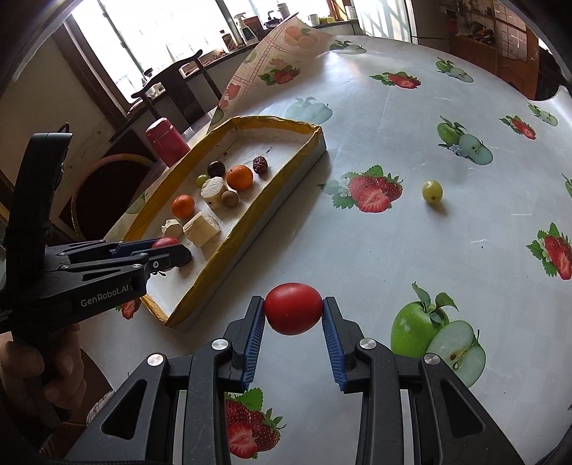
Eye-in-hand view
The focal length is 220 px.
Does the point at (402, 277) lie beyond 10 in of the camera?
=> nope
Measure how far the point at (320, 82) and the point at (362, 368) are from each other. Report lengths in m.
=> 0.449 m
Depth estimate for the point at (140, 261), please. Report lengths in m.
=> 0.119 m
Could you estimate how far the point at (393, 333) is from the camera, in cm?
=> 14.5 cm
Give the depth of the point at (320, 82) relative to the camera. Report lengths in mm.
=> 334 mm
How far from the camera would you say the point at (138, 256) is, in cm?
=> 12.5 cm
